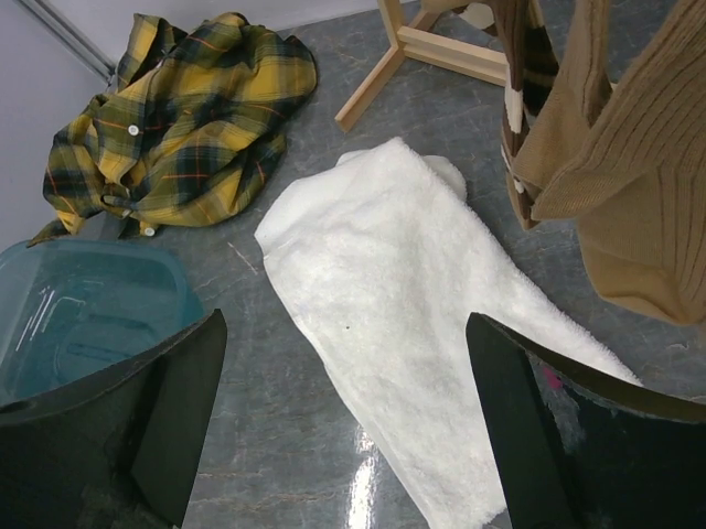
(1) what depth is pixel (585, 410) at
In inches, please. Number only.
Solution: 3.0
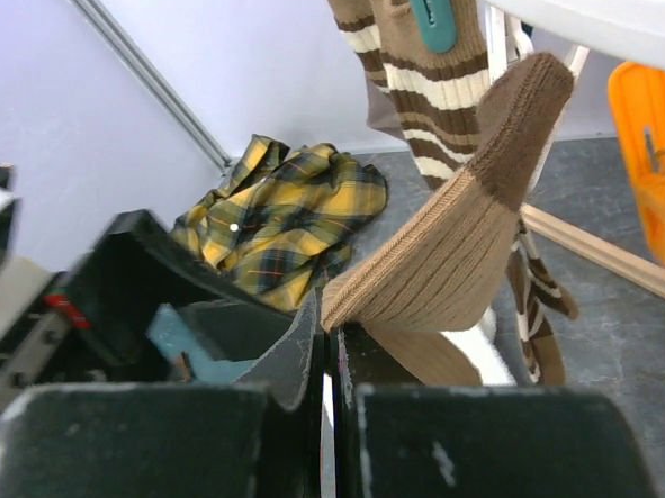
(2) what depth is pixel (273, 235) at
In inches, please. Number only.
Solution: 27.8
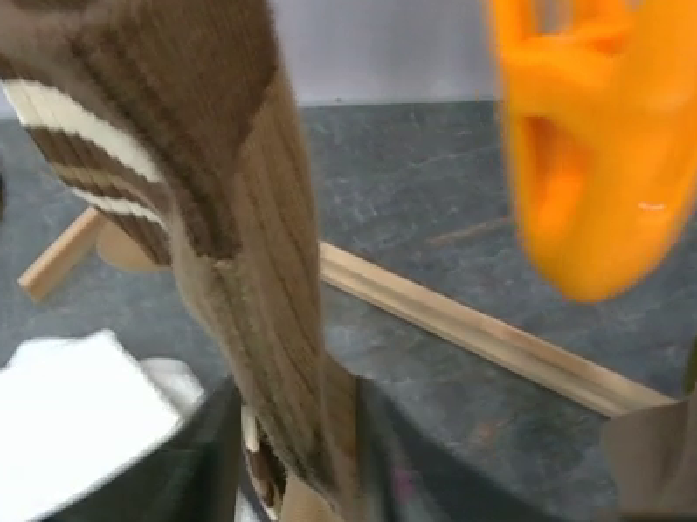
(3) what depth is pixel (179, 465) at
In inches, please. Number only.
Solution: 3.7
